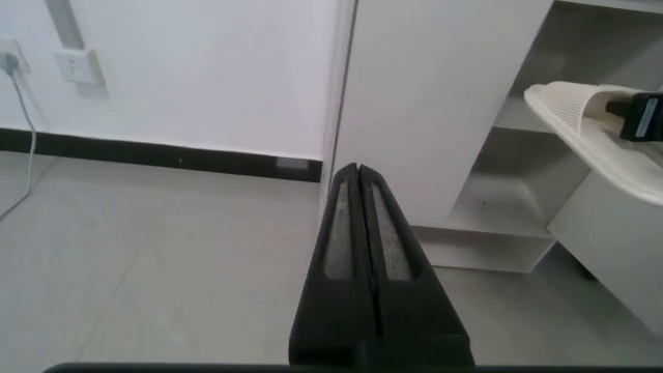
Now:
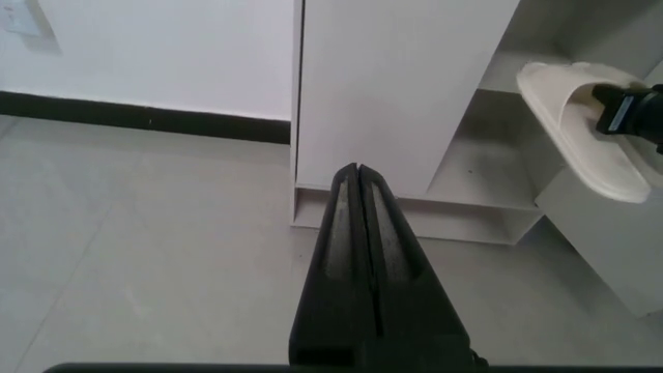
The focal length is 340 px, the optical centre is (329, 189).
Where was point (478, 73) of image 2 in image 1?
[492, 110]
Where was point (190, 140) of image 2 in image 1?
[218, 177]
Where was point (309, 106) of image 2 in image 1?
[345, 141]
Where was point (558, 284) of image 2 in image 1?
[575, 311]
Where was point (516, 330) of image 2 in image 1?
[540, 355]
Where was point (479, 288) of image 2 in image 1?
[500, 315]
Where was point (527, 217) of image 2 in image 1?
[540, 245]
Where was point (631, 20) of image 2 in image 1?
[616, 69]
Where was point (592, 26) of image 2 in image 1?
[583, 74]
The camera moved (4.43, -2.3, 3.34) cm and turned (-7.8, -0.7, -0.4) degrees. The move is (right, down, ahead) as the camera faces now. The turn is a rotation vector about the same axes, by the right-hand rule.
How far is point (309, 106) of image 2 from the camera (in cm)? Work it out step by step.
Same point in image 1: (345, 141)
Lens distortion: small
Corrected for the turn = (345, 141) rotated by (7.8, 0.7, 0.4) degrees = (350, 93)
Parallax in x = 350 − 309 = 41 px
Pixels from centre = 350 − 329 = 21 px
Depth = (focal length × move right − pixels from centre × move ahead) / parallax = (340 × 4.43 − 21 × 3.34) / 41 = (1506.2 − 70.14) / 41 = 1436.06 / 41 = 35.0 cm
